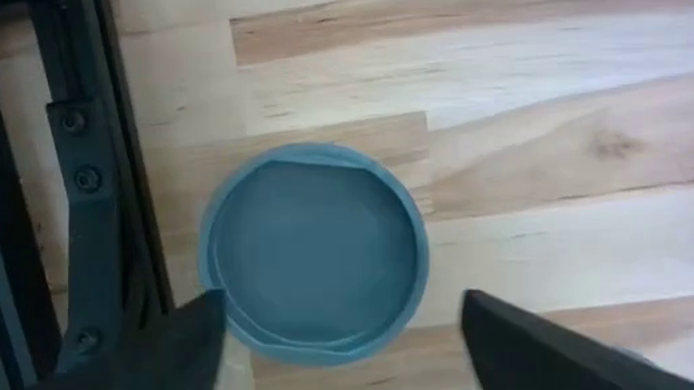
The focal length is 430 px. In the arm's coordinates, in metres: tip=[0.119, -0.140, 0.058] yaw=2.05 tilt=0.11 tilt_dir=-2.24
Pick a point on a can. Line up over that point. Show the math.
Can: at (315, 249)
Where the gripper would land: (342, 281)
Gap right in the picture ≈ -0.008 m
Gap up in the picture ≈ 0.010 m
Picture right, in the arm's axes = (cos(yaw), sin(yaw)) = (cos(2.05), sin(2.05)) = (-0.461, 0.887)
Picture up, in the arm's axes = (-sin(yaw), cos(yaw)) = (-0.887, -0.461)
Move = gap right * picture right + gap up * picture up = -0.008 * (-0.461, 0.887) + 0.010 * (-0.887, -0.461) = (-0.005, -0.012) m
Goal = tip + move = (0.119, -0.140) + (-0.005, -0.012) = (0.114, -0.152) m
Length of the move = sqrt((-0.005)^2 + (-0.012)^2) = 0.013 m
Lined up to begin with (within 0.02 m)? 0.013 < 0.02, so yes
